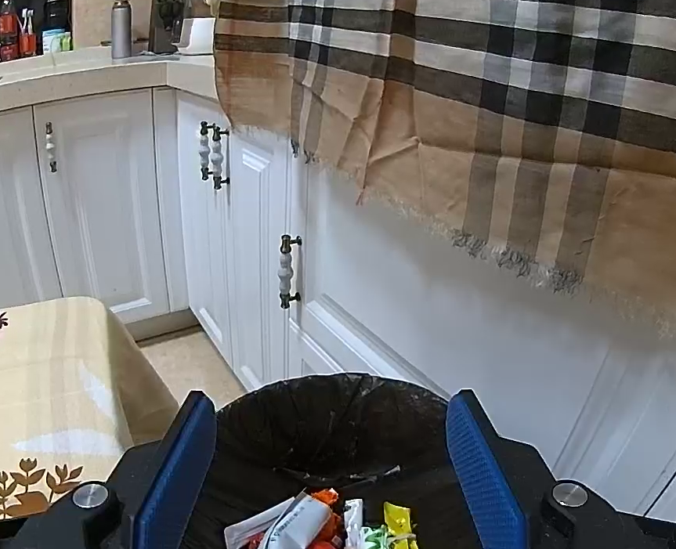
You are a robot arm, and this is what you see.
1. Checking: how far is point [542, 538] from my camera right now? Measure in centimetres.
6.7 centimetres.
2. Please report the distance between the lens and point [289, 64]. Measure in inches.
Its depth is about 20.5 inches.
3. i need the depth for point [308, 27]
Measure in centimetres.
About 46.0 centimetres.
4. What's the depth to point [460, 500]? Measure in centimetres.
Looks like 36.4 centimetres.
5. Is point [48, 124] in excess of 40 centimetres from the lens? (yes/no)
Yes.
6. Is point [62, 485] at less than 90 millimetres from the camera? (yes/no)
No.
